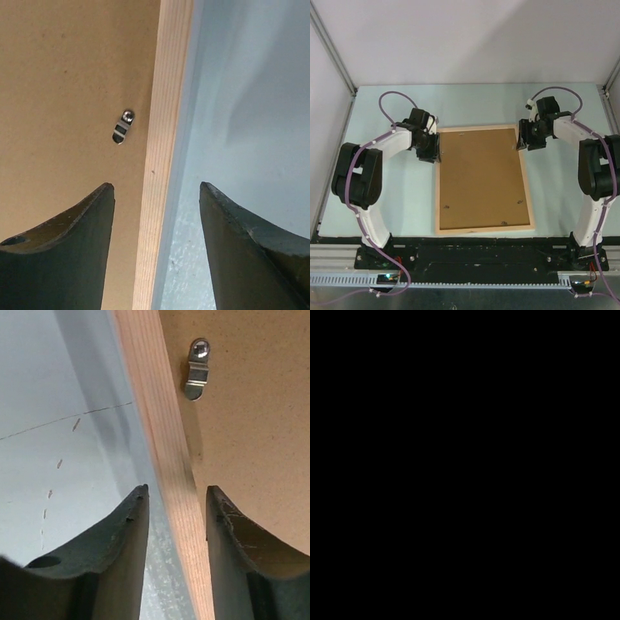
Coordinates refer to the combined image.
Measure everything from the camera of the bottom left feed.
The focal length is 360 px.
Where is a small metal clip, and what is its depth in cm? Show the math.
Pixel: (196, 371)
Edge pixels: (193, 399), (202, 339)
Size in the image = sqrt((202 - 193)**2 + (399 - 339)**2) = 61 px
Real size ~ 2.4 cm
Distance from the camera = focal length * real size / size in the image = 360 * 2.4 / 61 = 14.2 cm
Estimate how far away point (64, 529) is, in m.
0.170
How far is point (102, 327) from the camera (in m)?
0.131
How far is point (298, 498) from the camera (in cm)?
19.0
